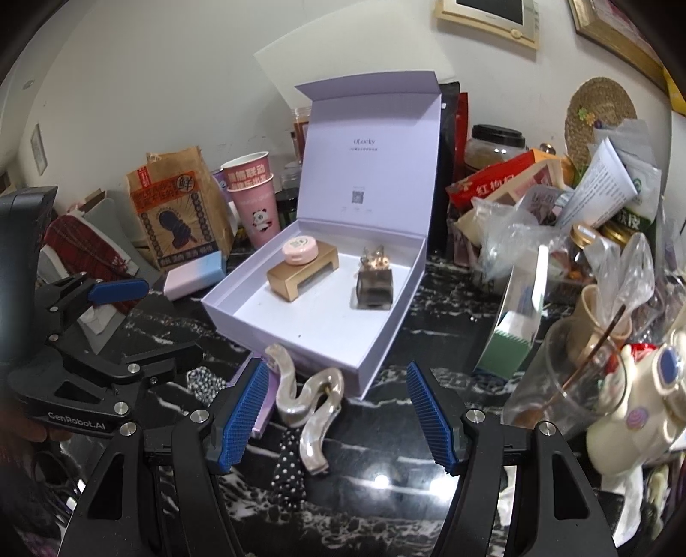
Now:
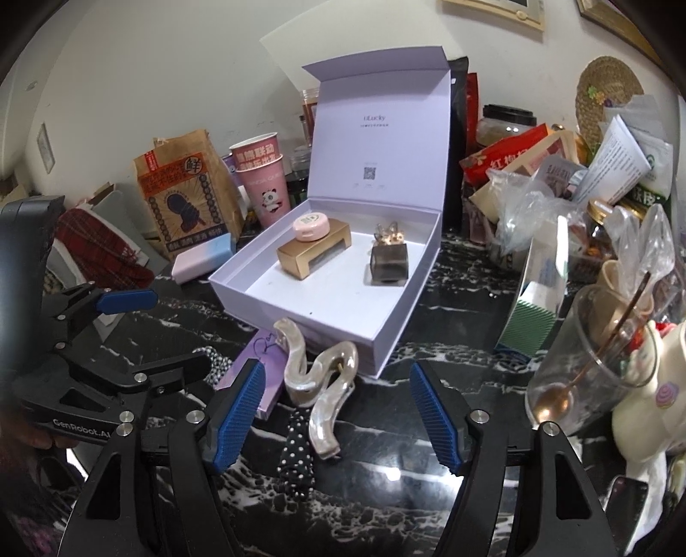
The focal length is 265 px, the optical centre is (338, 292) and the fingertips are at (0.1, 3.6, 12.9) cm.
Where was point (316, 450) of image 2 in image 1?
[306, 467]
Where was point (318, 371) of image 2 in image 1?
[308, 395]
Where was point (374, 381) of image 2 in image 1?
[359, 402]
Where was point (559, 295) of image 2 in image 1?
[535, 325]
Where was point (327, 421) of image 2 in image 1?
[316, 441]
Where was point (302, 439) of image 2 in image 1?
[294, 456]
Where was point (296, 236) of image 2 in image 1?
[286, 259]
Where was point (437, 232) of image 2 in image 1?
[422, 256]
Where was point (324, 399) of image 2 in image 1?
[313, 422]
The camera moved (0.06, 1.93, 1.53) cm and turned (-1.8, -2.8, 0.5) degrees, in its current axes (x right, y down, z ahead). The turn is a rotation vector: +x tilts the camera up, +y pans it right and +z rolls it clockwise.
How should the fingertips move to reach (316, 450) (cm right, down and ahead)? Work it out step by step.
In image 1: (306, 467)
Lens distortion: too large to triangulate
Depth by eye: about 15.7 cm
Right of the camera: about -1.5 cm
Down from the camera: about 10.8 cm
Offset = (right, down, depth) - fingertips = (-1.5, 10.8, 15.7) - (0.1, 3.6, 12.9) = (-1.6, 7.2, 2.8) cm
If I closed now, would that point be between the fingertips? no
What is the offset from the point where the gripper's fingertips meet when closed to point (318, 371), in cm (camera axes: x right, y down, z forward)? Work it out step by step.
In image 1: (308, 395)
Lens distortion: too large to triangulate
Depth by eye: about 20.0 cm
Right of the camera: about -1.5 cm
Down from the camera: about 6.2 cm
Offset = (right, down, depth) - fingertips = (-1.5, 6.2, 20.0) - (0.1, 3.6, 12.9) = (-1.6, 2.6, 7.1) cm
If I closed now, would that point be between the fingertips? no
